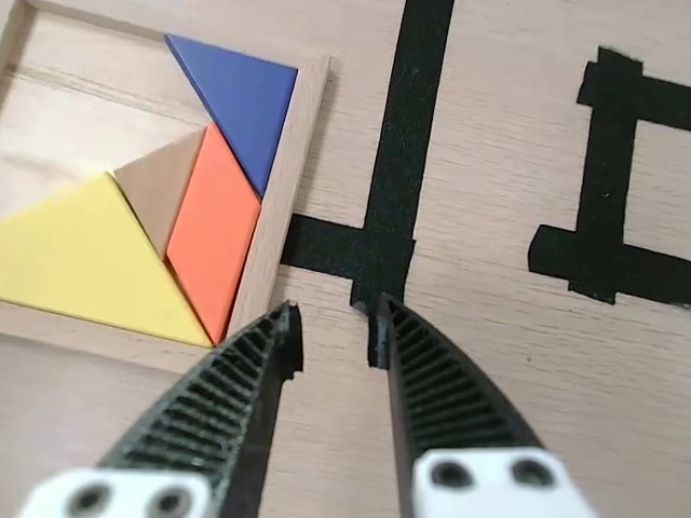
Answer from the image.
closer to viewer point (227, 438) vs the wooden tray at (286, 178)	point (227, 438)
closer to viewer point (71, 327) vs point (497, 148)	point (71, 327)
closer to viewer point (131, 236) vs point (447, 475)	point (447, 475)
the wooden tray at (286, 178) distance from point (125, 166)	2.1 inches
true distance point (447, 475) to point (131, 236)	5.0 inches
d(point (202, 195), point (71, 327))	2.3 inches
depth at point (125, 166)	6.5 inches
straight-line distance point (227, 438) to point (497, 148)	5.7 inches
